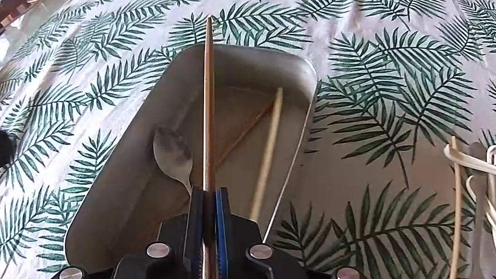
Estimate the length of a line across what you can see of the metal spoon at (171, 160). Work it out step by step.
Real size ≈ 3.0 cm
Edges: (155, 160), (192, 160)
Apparent size = 192 - 155 = 37 px
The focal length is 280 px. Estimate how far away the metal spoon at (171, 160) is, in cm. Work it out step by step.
Distance from the camera = focal length · real size / apparent size = 280 · 3.0 / 37 = 22.7 cm
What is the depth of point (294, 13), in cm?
32.6
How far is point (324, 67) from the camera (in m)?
0.265
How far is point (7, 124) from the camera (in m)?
0.348
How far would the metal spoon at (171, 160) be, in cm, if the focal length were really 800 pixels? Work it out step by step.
Distance from the camera = focal length · real size / apparent size = 800 · 3.0 / 37 = 64.9 cm
